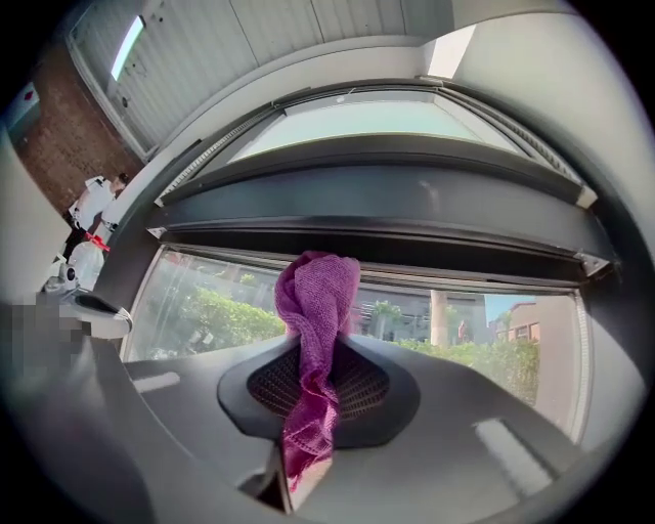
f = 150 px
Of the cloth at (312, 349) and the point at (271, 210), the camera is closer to the cloth at (312, 349).
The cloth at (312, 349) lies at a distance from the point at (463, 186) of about 18cm.
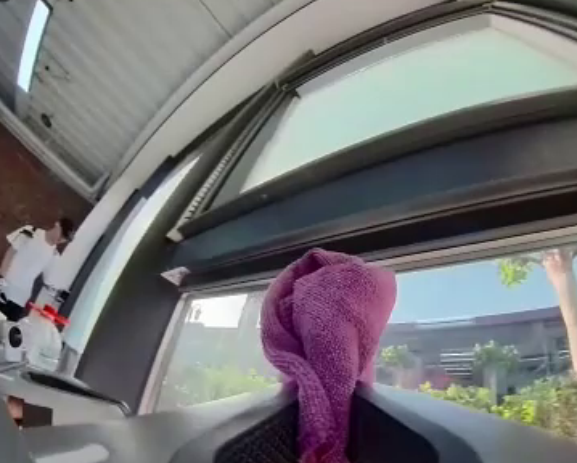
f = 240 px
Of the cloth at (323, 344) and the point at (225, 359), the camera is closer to the cloth at (323, 344).
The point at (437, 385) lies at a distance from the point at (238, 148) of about 67cm.
